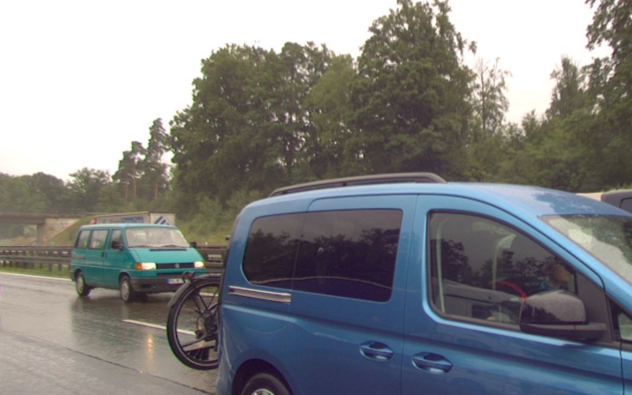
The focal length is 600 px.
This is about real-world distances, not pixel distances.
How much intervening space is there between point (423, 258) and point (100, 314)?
14175 mm

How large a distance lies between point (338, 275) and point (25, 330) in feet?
30.7

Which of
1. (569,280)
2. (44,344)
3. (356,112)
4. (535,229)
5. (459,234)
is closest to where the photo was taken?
(569,280)

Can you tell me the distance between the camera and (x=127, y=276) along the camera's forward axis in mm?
14873

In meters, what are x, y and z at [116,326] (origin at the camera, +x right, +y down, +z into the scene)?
(-4.76, 3.06, 15.32)

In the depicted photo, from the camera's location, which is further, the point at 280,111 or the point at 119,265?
the point at 280,111

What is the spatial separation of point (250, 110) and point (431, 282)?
7921 cm

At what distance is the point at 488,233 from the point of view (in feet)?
8.72

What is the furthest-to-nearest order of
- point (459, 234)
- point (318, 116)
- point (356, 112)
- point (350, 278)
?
point (318, 116) → point (356, 112) → point (350, 278) → point (459, 234)

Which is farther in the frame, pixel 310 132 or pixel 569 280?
pixel 310 132

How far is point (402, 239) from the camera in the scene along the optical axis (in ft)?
10.9

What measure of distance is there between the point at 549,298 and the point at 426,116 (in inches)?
2232

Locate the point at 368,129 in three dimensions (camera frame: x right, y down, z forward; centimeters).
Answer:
(562, -689, 6258)

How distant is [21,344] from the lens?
31.2 ft

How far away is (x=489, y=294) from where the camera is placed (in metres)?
3.68

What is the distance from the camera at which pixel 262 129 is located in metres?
77.0

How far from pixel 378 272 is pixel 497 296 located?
3.30 feet

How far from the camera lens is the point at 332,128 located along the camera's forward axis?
6622 cm

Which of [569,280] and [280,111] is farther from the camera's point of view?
[280,111]

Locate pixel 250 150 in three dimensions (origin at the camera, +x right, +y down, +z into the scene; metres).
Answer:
(-8.20, -5.99, 81.53)

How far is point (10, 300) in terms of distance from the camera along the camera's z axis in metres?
17.0

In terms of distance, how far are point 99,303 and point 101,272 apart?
80cm

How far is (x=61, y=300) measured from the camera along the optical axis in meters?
16.9
